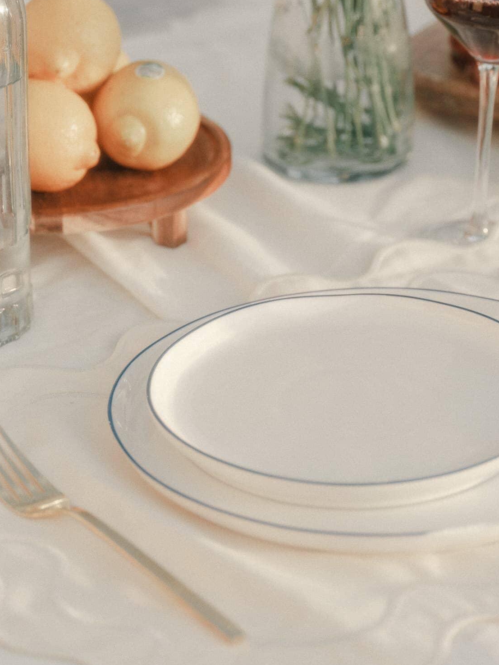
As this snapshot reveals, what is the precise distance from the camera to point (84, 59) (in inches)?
39.3

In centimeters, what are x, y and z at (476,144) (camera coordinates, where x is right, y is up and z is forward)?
(19, 16, 116)

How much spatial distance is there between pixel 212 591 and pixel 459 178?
1.88 feet

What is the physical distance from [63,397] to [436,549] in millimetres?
248

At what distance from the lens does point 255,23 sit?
141cm

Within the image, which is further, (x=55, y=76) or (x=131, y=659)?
(x=55, y=76)

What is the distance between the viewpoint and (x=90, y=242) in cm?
98

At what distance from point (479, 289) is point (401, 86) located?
24cm

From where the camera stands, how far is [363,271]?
0.96 meters

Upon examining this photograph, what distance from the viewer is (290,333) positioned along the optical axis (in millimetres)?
814

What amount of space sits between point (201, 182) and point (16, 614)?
44cm

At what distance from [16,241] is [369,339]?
230 millimetres

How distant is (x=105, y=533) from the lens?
0.66m

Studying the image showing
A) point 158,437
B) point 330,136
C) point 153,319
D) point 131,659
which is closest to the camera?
point 131,659

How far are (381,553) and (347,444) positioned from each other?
3.0 inches

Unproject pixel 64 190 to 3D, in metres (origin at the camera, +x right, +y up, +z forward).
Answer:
(-0.13, 0.10, 0.97)

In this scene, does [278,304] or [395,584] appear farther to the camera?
[278,304]

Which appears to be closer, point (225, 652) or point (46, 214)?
point (225, 652)

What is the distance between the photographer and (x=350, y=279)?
957 mm

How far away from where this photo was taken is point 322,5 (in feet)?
3.45

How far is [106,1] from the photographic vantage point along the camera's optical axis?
4.80 feet

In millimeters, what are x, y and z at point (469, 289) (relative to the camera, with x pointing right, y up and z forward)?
(149, 29, 926)

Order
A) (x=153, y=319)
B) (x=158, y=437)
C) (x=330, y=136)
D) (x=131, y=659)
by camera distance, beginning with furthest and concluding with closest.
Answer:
(x=330, y=136) > (x=153, y=319) > (x=158, y=437) > (x=131, y=659)
